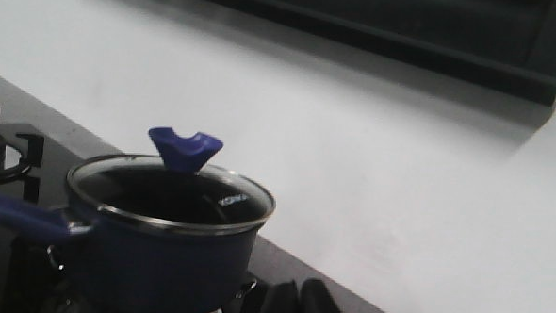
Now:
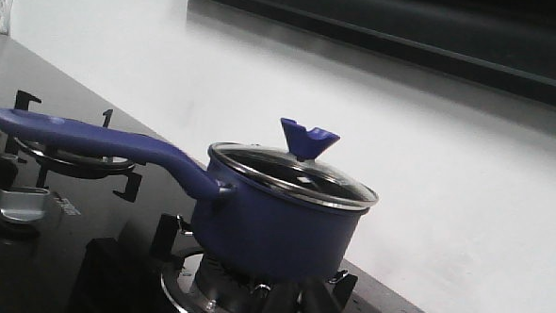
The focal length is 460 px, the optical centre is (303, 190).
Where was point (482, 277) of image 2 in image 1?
[408, 257]
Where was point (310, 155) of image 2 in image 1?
[195, 166]
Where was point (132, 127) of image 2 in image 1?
[37, 115]
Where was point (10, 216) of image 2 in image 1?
out of view
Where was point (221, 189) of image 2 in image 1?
[77, 229]
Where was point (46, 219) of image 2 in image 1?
out of view
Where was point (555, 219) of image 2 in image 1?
[474, 195]
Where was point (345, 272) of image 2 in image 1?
[253, 282]
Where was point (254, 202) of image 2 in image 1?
[121, 240]
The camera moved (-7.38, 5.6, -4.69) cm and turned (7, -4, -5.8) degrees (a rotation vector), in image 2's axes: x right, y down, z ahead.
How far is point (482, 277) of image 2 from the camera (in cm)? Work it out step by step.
In image 1: (408, 257)
Lens distortion: small
Without the rotation = (408, 257) rotated by (-7, 4, 5.8) degrees = (435, 330)
Parallax in y = 330 − 277 = 53 px
Pixels from centre = 330 − 190 = 140 px
Depth = (focal length × move down − pixels from centre × move ahead) ÷ parallax = (460 × 5.6 − 140 × (-4.69)) ÷ 53 = (2576 − (-656.6)) ÷ 53 = 3232.6 ÷ 53 = 61.0 cm
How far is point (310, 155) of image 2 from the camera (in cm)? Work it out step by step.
In image 1: (195, 166)
Lens distortion: small
Without the rotation = (195, 166) rotated by (-7, 4, 5.8) degrees = (228, 213)
Parallax in x = 228 − 310 = -82 px
Pixels from centre = 228 − 303 = -75 px
Depth = (focal length × move right − pixels from centre × move ahead) ÷ parallax = (460 × (-7.38) − (-75) × (-4.69)) ÷ (-82) = (-3394.8 − 351.75) ÷ (-82) = -3746.55 ÷ (-82) = 45.7 cm
